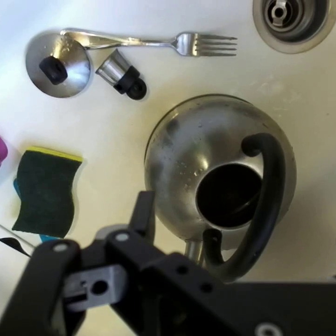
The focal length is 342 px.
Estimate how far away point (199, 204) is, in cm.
36.4
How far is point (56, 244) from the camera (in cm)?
10.7
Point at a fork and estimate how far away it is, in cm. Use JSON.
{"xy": [183, 44], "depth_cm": 42.2}
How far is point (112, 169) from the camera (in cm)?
47.6
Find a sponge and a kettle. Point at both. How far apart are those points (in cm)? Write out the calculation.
Sponge: pixel (46, 191), depth ≈ 44.9 cm
Kettle: pixel (176, 158), depth ≈ 36.7 cm
Difference across the image ≈ 17.7 cm
Depth difference = 44.9 - 36.7 = 8.2 cm
Distance = sqrt(difference across the image^2 + depth difference^2) = sqrt(17.7^2 + 8.2^2) = 19.5 cm
